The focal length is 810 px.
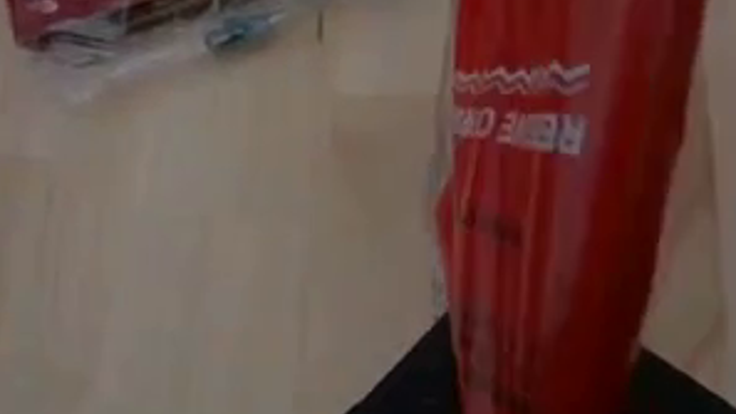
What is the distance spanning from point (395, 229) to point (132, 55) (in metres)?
0.081

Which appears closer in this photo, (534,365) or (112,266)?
(534,365)

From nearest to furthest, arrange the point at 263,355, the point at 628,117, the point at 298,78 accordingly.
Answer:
the point at 628,117, the point at 263,355, the point at 298,78

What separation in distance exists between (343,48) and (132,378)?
0.301 ft

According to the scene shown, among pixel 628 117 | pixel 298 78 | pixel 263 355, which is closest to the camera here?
pixel 628 117

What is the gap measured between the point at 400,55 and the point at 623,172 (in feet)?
0.491

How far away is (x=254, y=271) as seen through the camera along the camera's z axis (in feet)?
0.607

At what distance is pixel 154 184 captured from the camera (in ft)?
0.640

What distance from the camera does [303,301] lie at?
181mm

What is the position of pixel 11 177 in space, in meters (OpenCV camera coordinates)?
(-0.083, -0.007, 0.199)

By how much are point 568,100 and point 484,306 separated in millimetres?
20

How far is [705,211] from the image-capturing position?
0.178m

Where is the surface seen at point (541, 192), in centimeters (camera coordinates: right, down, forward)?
(1.4, -0.1, 6.1)

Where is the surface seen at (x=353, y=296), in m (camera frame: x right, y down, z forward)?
(-0.003, 0.020, 0.180)

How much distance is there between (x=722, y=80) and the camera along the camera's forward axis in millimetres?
189

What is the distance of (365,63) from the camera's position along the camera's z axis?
0.659ft

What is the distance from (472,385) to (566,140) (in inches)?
0.97

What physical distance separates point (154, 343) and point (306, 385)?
35 millimetres

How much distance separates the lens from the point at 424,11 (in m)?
0.204

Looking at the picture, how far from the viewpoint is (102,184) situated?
196 mm

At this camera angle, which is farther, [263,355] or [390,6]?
[390,6]

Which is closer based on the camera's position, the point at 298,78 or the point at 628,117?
the point at 628,117

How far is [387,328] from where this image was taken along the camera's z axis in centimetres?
17.7
